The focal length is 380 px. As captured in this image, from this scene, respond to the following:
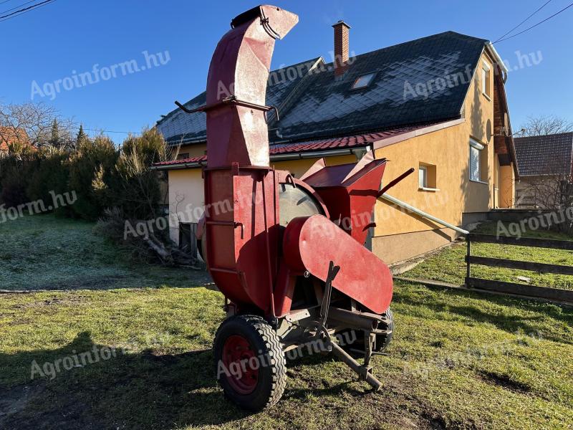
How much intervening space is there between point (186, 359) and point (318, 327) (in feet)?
6.06

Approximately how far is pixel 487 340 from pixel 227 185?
13.1ft

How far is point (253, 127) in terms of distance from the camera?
3475 mm

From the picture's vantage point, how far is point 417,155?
9641mm

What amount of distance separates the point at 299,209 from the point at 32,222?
15594 millimetres

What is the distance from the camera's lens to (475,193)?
551 inches

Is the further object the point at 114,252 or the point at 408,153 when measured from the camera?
the point at 114,252

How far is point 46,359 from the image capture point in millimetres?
4434

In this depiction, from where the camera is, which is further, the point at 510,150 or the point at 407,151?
the point at 510,150

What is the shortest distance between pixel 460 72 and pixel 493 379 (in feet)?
37.5

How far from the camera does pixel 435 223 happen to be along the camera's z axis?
10.8 meters

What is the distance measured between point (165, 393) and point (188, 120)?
17368 millimetres

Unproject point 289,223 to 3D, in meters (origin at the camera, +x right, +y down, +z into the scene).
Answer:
(0.02, 0.08, 3.52)

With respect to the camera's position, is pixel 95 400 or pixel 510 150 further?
pixel 510 150

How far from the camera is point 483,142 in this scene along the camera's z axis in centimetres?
1492

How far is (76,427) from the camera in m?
3.13

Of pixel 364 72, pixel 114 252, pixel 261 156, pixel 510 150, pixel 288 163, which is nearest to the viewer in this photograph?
pixel 261 156

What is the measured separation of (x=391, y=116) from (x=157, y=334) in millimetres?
9782

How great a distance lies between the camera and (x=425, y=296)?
6938mm

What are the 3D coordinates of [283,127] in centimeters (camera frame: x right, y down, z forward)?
(-9, -329, 1439)

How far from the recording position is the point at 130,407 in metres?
3.42

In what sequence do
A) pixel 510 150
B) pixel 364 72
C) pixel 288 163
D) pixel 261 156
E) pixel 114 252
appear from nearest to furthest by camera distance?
pixel 261 156
pixel 288 163
pixel 114 252
pixel 364 72
pixel 510 150

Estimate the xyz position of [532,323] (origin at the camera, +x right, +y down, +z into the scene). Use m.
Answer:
(3.62, 1.60, 5.60)
